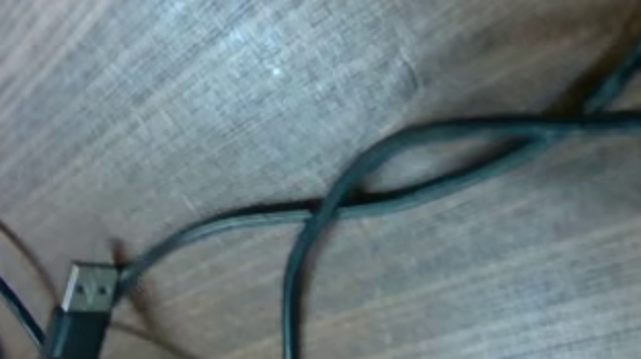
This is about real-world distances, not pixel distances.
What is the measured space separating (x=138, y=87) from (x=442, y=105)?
0.239ft

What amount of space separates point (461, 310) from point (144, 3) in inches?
3.63

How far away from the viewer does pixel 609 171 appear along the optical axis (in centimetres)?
10.8

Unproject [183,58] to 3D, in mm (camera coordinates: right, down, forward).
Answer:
(-28, -26, 145)

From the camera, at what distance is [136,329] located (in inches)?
7.86

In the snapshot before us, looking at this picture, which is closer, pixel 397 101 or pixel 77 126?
pixel 397 101

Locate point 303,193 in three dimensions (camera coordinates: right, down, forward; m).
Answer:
(-0.003, 0.003, 0.146)

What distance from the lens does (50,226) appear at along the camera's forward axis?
0.197m

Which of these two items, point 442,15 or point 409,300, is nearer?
point 442,15

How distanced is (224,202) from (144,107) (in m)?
0.028

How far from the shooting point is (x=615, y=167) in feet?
0.354

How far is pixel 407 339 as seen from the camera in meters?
0.150

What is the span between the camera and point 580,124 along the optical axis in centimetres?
10.5

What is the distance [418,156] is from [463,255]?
0.023 meters

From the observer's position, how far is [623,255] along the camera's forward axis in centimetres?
11.4

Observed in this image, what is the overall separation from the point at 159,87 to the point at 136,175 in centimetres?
2.7

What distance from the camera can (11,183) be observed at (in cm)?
19.7

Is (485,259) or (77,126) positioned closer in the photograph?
(485,259)

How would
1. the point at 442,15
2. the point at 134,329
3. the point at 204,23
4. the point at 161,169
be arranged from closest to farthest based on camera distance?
the point at 442,15 → the point at 204,23 → the point at 161,169 → the point at 134,329

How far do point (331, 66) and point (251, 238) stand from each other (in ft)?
0.168

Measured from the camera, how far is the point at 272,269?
16.1 centimetres

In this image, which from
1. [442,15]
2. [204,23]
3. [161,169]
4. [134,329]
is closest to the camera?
[442,15]

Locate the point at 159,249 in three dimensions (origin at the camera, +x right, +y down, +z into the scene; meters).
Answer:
(-0.040, 0.018, 0.178)
